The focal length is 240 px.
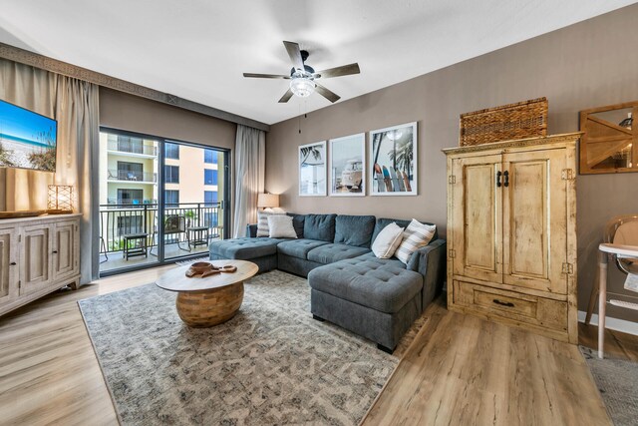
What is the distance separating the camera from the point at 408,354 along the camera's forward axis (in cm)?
176

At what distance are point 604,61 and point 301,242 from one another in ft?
12.0

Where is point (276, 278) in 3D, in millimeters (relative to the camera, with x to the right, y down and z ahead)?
(-591, 917, 3359)

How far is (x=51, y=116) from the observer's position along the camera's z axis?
288cm

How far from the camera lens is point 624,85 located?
6.67 ft

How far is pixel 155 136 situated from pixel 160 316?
114 inches

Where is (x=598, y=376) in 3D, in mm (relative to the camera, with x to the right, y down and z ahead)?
(1761, 1030, 1518)

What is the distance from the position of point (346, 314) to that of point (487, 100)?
2743 millimetres

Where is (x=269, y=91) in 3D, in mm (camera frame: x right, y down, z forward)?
(-732, -1803, 3572)

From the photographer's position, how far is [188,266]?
2.35 m

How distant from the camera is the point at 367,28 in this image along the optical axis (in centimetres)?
225

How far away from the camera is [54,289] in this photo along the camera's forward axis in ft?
8.52

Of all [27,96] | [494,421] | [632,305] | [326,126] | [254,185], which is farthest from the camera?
[254,185]

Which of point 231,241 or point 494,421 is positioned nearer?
point 494,421

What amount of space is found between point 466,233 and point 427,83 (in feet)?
6.60

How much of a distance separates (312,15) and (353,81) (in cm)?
129

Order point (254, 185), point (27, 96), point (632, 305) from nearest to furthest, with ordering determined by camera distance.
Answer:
1. point (632, 305)
2. point (27, 96)
3. point (254, 185)

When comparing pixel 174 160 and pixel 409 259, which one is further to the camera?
pixel 174 160

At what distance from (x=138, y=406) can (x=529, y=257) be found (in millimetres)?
2937

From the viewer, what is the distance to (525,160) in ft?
6.73

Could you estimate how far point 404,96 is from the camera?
3297mm

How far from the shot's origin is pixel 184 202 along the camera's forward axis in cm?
524

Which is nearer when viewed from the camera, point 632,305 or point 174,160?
point 632,305
